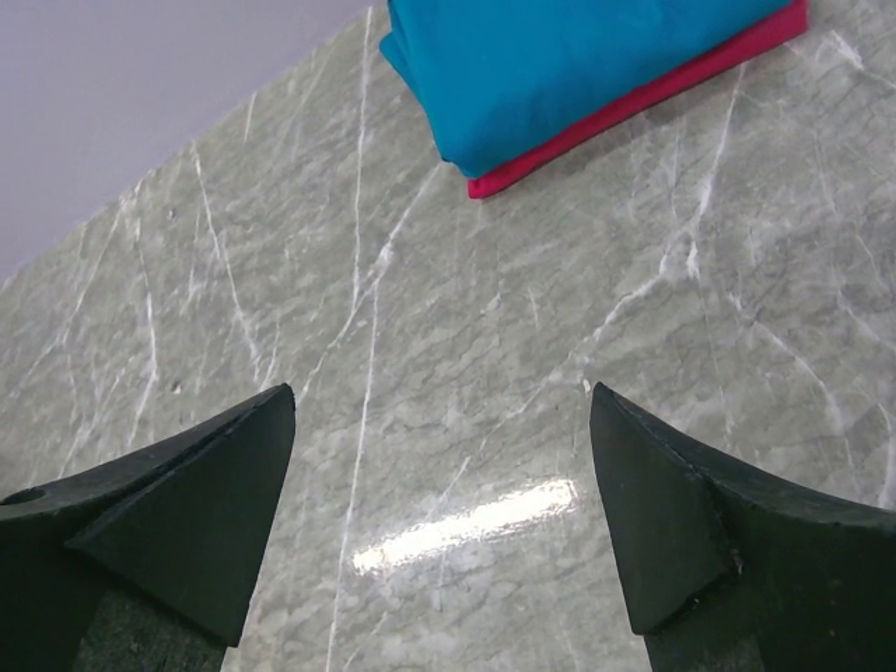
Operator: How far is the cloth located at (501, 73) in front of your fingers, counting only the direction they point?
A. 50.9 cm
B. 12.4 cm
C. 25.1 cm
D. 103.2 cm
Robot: C.
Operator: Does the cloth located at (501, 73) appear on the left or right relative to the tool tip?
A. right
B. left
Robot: A.
